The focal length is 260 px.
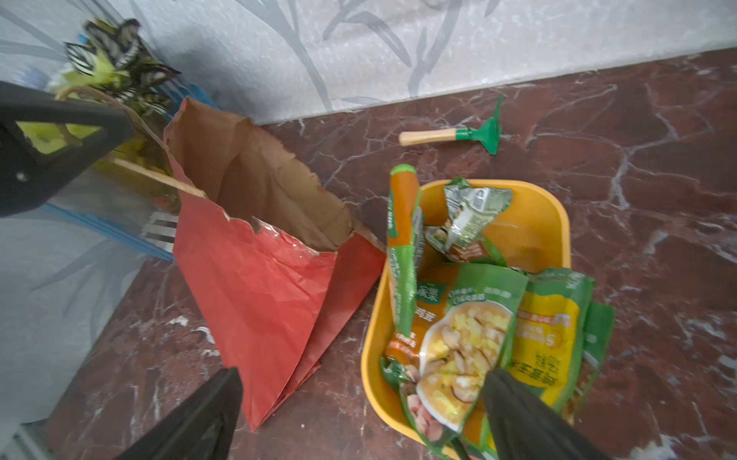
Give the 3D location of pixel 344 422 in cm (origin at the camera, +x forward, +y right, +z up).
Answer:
(29.2, -1.8, -20.1)

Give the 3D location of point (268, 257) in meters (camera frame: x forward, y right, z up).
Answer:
(0.238, -0.084, -0.022)

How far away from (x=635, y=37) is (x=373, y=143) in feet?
1.314

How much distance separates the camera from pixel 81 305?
552 mm

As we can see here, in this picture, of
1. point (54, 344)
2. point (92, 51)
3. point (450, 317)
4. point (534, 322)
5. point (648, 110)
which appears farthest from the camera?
point (54, 344)

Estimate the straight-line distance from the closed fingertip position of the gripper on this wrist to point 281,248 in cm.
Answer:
15.0

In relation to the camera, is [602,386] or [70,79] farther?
[70,79]

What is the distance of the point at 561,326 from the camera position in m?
0.198

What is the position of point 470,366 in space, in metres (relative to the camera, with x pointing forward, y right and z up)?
(0.213, 0.091, -0.104)

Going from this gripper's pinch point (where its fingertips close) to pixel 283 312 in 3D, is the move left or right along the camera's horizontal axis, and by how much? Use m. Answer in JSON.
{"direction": "left", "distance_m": 0.082}

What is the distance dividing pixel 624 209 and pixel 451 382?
0.881ft

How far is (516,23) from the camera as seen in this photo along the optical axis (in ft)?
1.292

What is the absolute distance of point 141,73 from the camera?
400 millimetres

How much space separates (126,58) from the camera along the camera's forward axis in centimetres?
37.2

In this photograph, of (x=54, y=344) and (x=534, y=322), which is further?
(x=54, y=344)

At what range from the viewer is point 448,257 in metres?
0.293

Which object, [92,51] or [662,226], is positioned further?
[92,51]

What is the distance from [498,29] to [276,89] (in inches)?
18.44

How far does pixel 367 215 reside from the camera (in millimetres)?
414

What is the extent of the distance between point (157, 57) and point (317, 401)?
792mm

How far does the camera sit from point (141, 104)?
15.34 inches

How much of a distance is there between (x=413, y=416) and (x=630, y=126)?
0.413 m

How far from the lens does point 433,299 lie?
0.281 meters

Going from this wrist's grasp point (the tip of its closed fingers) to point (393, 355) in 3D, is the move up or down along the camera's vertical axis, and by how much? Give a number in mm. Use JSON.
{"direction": "down", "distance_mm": 66}

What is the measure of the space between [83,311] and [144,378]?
0.272 metres

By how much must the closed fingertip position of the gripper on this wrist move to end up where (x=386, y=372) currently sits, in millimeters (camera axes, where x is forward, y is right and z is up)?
(166, 26, -81)

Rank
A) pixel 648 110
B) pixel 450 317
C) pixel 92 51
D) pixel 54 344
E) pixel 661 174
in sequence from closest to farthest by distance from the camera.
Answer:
pixel 450 317 → pixel 661 174 → pixel 648 110 → pixel 92 51 → pixel 54 344
